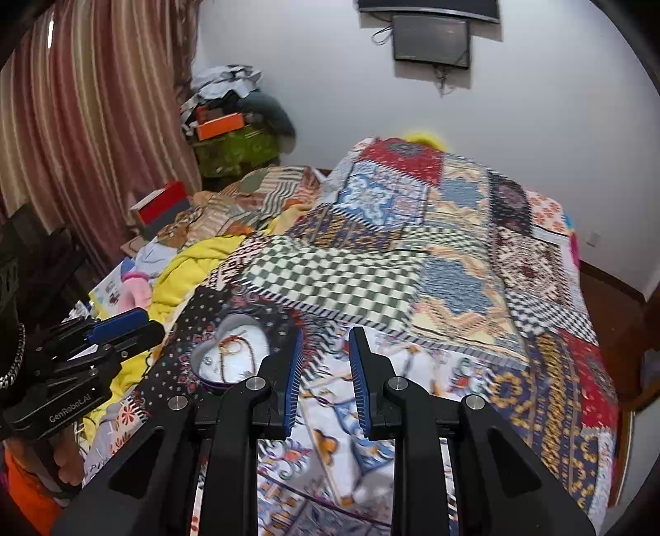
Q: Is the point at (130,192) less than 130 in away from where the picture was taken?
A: yep
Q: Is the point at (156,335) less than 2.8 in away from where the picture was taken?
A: nope
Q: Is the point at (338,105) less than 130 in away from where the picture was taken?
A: yep
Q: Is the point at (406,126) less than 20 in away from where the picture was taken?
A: nope
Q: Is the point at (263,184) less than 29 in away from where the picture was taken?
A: nope
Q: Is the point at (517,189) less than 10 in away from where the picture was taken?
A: nope
